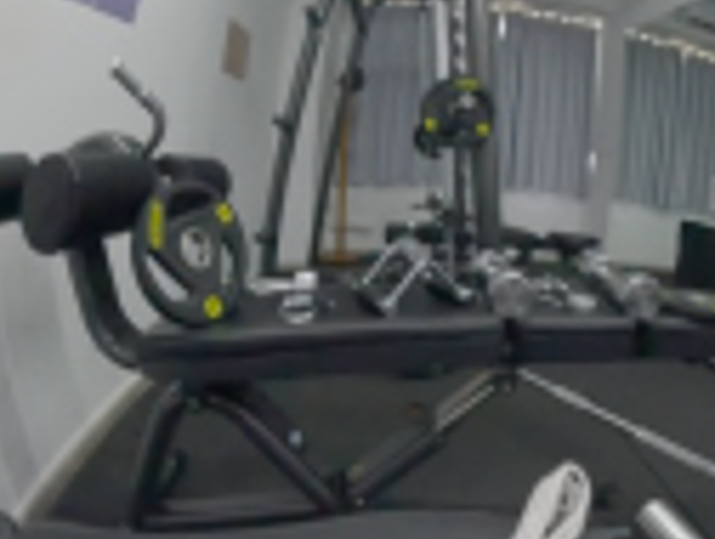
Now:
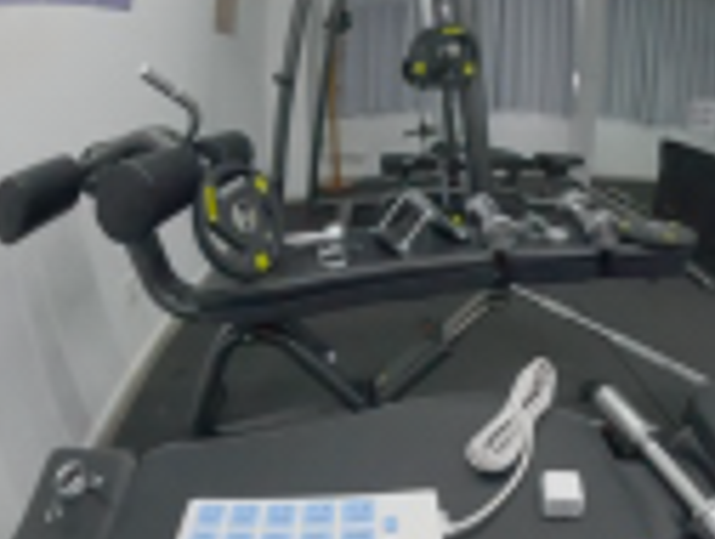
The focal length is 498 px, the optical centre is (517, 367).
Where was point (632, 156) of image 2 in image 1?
[647, 243]
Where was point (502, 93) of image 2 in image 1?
[516, 171]
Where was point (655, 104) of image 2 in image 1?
[671, 189]
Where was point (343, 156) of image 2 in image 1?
[348, 227]
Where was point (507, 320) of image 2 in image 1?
[513, 408]
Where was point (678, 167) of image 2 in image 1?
[698, 248]
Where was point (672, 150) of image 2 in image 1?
[692, 230]
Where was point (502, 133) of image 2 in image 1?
[514, 213]
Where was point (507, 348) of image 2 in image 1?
[512, 445]
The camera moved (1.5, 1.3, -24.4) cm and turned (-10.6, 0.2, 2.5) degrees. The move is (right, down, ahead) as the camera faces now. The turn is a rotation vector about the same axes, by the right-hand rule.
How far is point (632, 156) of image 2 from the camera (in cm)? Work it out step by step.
In image 1: (647, 243)
Lens distortion: too large to triangulate
Estimated depth ≈ 470.3 cm
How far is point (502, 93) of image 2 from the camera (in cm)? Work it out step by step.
In image 1: (516, 171)
Lens distortion: too large to triangulate
Estimated depth ≈ 413.5 cm
